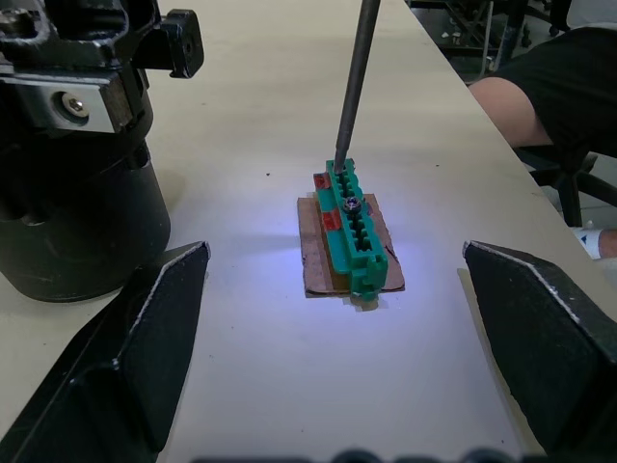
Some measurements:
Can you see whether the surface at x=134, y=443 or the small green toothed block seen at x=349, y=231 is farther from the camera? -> the small green toothed block seen at x=349, y=231
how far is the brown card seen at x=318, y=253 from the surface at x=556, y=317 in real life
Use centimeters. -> 6.3 centimeters
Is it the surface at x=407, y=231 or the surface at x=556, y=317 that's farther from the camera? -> the surface at x=407, y=231
